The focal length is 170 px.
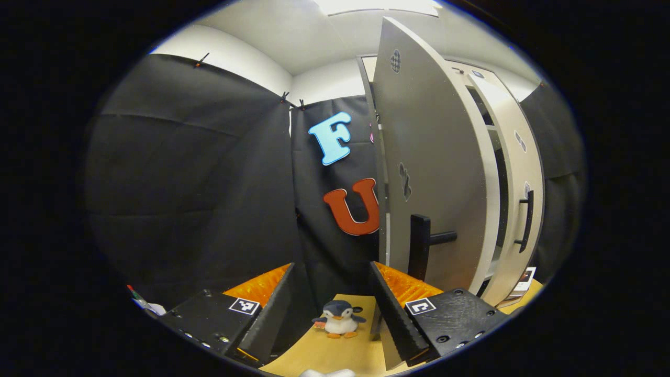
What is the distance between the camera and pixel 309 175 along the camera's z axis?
913 mm

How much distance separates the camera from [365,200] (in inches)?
32.56

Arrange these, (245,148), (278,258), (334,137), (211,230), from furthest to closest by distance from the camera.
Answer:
(334,137), (278,258), (245,148), (211,230)

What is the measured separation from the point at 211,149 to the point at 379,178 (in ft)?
1.851

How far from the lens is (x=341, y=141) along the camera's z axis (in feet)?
2.860

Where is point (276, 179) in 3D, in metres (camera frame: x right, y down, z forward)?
(-0.292, -0.064, 0.759)

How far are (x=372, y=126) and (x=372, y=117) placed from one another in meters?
0.026

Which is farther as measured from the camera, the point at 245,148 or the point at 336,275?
the point at 336,275

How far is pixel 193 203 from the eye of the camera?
40.1cm

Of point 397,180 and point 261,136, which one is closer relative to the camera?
point 397,180

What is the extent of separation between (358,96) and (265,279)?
103.4 cm

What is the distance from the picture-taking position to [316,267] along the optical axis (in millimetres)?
948

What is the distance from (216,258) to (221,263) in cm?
3.1

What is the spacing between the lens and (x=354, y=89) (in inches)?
40.85

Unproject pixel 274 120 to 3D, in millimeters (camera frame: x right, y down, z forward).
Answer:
(-322, -408, 738)

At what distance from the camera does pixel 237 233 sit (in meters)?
0.550

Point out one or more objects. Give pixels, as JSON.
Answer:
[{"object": "table", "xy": [335, 351]}, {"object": "little plush penguin", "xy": [339, 320]}]

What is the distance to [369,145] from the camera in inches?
32.74
